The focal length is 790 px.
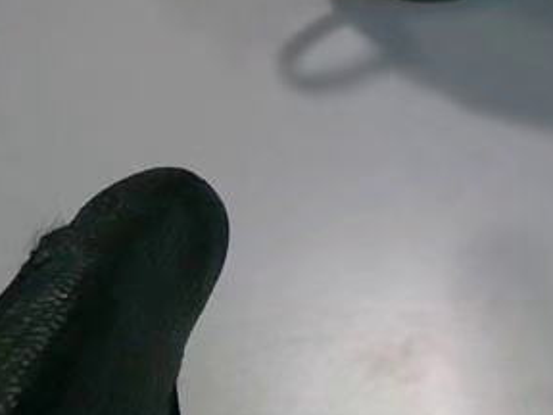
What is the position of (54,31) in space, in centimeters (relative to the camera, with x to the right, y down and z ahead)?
(-9.4, -7.6, 35.0)

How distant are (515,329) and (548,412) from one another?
0.085 feet

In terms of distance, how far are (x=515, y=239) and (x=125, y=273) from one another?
0.610ft

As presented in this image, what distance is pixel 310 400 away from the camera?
22.5 centimetres

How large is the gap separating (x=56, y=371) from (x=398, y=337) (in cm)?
17.3

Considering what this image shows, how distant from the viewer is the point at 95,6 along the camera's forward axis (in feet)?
1.17

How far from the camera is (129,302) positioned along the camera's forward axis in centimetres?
7.7

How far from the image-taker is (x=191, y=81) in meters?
0.31

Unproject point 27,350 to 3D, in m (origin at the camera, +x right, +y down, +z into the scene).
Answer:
(-0.020, 0.011, 0.067)

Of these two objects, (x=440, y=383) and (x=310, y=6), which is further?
(x=310, y=6)

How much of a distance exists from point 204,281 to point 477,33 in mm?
231

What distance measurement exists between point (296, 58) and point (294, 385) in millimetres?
136

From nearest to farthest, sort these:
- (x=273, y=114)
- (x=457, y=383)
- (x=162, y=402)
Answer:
(x=162, y=402)
(x=457, y=383)
(x=273, y=114)

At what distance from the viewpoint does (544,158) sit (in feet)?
0.84

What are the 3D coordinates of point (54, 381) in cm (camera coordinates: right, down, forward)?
(-1.8, 1.4, 6.8)

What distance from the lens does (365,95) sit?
29.1 cm

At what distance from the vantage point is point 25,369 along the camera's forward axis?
6.6cm

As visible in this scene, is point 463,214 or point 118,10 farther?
point 118,10

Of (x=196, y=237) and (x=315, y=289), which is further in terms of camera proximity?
(x=315, y=289)

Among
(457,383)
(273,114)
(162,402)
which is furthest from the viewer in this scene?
(273,114)

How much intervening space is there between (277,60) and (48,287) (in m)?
0.25

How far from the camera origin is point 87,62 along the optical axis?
333mm

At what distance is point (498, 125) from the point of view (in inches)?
10.57
